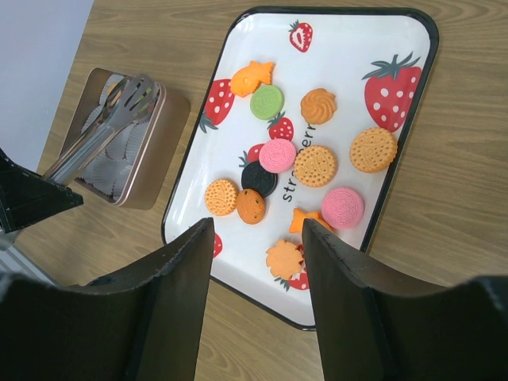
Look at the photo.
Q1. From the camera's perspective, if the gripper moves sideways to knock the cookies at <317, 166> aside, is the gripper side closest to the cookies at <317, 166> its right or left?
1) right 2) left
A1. 1

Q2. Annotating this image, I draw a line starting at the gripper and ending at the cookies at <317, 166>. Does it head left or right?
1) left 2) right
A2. 2

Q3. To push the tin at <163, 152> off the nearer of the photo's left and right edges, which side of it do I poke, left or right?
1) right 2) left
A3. 1

